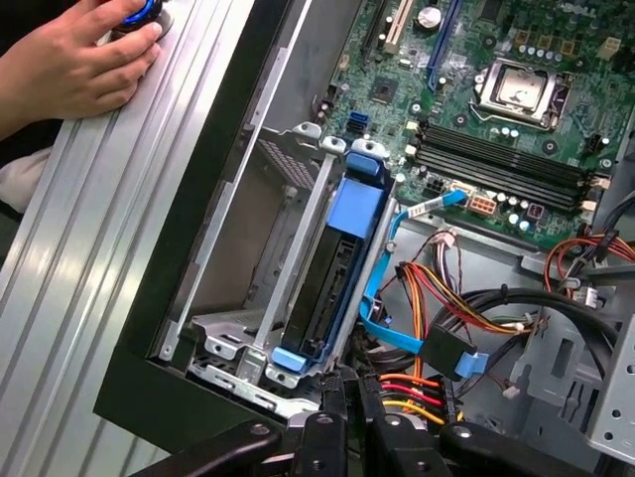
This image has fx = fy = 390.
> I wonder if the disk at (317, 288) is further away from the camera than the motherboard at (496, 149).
nope
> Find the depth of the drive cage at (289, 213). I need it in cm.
36.8 cm
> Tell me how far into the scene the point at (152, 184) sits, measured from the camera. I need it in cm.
39.8 cm
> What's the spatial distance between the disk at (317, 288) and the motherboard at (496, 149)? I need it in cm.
21.7 cm
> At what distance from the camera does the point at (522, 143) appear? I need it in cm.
32.9 cm
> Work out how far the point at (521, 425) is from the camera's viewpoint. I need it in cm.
31.2 cm
